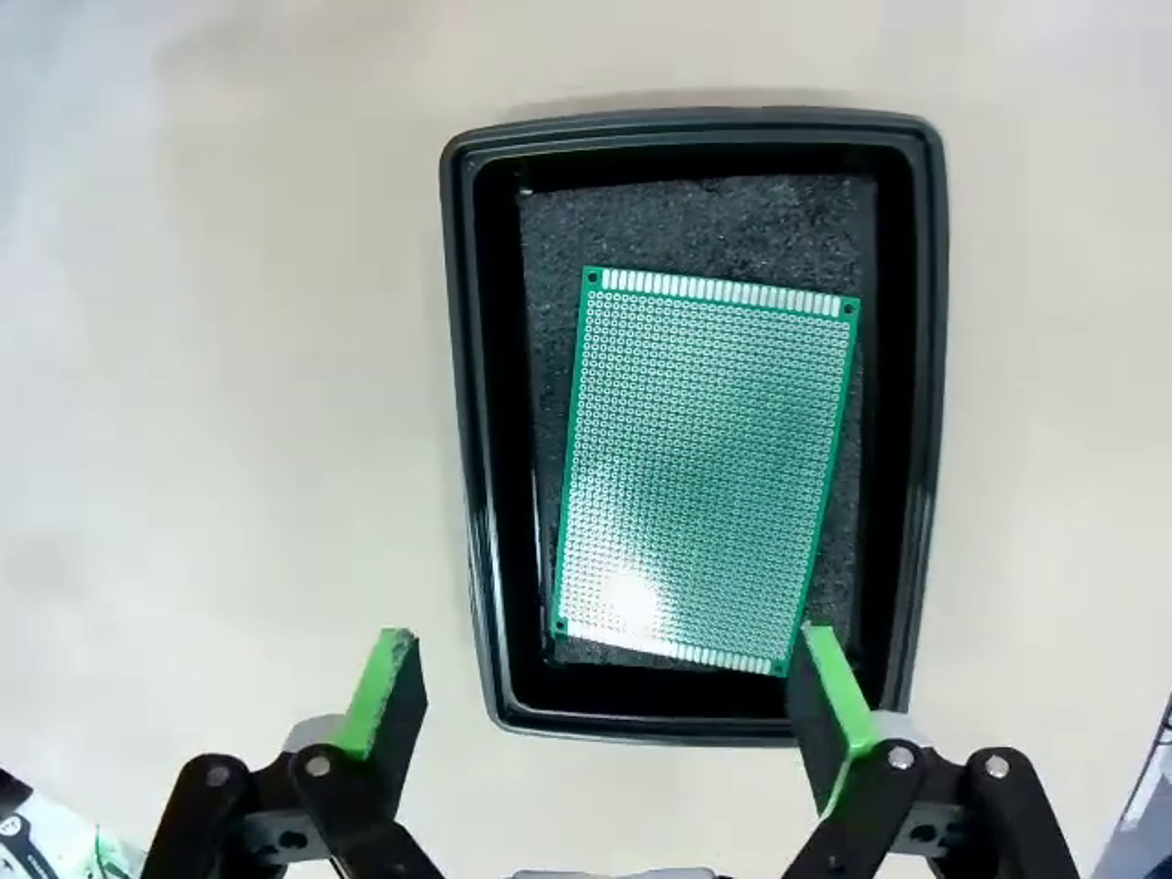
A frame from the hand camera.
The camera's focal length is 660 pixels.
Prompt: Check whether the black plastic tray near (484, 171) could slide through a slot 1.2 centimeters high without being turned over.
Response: Nope

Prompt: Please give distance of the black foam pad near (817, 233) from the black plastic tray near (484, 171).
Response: Around 9.7 centimeters

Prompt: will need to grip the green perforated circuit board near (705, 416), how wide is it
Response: Around 8.1 centimeters

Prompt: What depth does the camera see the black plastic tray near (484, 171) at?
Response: Around 17.5 centimeters

